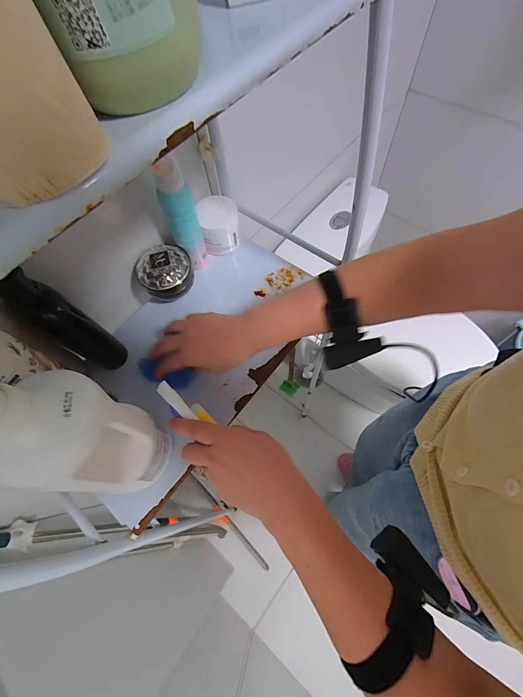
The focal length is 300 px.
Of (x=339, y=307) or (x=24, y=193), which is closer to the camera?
(x=24, y=193)

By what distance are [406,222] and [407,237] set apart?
0.195 feet

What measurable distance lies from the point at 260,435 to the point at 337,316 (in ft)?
0.503

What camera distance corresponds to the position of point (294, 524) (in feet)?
0.840

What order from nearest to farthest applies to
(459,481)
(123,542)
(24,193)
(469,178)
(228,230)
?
1. (24,193)
2. (459,481)
3. (123,542)
4. (228,230)
5. (469,178)

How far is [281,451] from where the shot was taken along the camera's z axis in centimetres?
31.0

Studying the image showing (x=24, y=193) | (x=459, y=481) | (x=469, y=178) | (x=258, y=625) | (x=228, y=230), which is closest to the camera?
(x=24, y=193)

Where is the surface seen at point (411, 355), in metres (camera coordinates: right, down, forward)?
(0.407, 0.018, 0.804)

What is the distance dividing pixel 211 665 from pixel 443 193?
1.541m

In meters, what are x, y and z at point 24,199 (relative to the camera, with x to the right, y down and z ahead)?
(-0.093, -0.058, 0.117)

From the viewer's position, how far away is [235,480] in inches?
11.28

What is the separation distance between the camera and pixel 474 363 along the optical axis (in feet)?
2.446

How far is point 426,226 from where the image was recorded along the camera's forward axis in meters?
1.122

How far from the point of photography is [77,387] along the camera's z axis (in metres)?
0.248

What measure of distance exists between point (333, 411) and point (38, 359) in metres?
1.143

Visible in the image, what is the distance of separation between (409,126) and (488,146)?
0.241 m

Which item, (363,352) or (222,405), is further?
(222,405)

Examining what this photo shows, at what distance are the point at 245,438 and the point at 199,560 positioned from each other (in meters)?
1.022

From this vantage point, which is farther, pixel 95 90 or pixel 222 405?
pixel 222 405

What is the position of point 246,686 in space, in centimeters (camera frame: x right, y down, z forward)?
(-3.9, 88.4, 77.6)

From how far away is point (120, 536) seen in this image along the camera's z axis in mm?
339

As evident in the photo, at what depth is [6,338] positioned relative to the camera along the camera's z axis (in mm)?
268

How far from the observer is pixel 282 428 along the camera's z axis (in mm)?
1240
